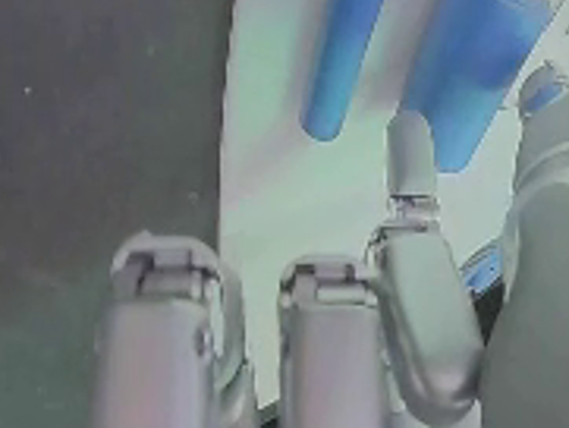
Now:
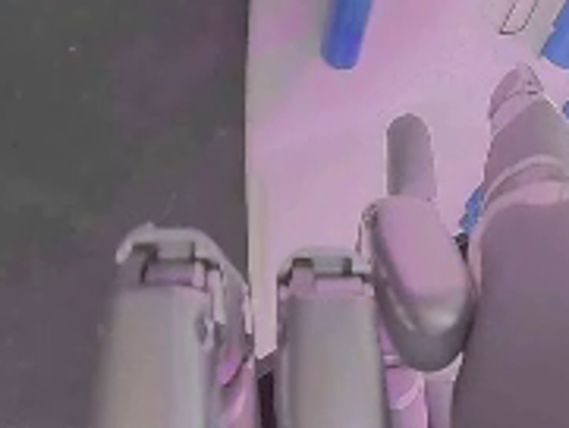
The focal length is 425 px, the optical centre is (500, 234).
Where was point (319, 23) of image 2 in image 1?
[300, 86]
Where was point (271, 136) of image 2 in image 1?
[248, 204]
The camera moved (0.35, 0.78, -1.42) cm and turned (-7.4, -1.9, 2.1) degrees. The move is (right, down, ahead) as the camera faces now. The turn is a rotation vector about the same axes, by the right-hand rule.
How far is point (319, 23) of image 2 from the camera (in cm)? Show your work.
In image 1: (300, 86)
Lens distortion: too large to triangulate
Depth ≈ 13.1 cm
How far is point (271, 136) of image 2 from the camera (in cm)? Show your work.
In image 1: (248, 204)
Lens distortion: too large to triangulate
Depth ≈ 15.5 cm
